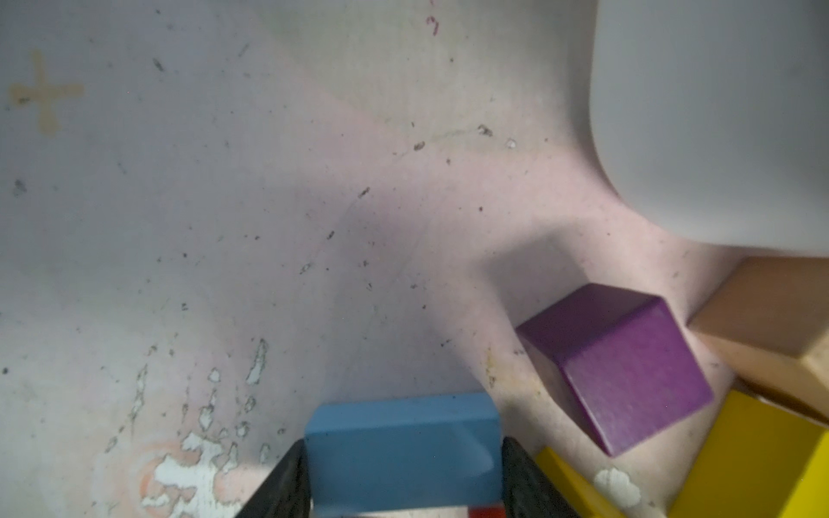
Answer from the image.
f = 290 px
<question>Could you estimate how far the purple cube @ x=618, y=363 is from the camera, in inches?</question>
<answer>2.8</answer>
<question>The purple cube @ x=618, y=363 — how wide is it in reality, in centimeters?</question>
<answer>3.0</answer>
